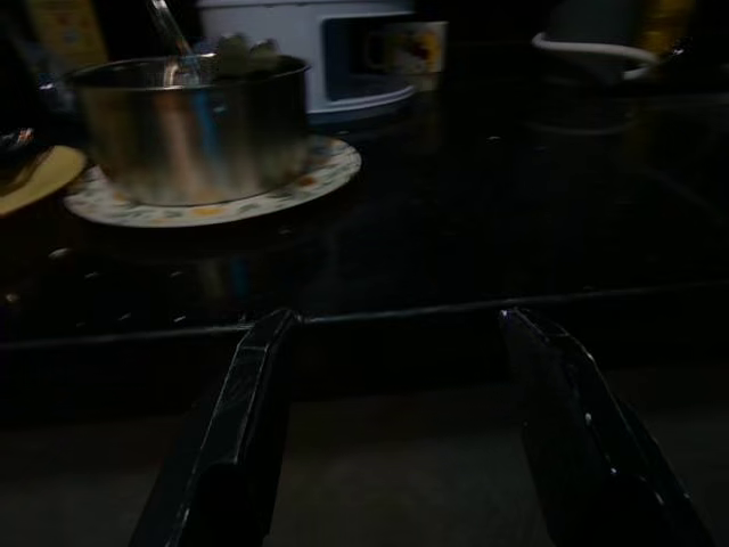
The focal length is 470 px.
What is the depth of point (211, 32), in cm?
48.0
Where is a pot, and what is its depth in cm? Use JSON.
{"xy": [188, 130], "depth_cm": 25.9}
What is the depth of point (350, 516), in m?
0.300
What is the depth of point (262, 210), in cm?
26.4
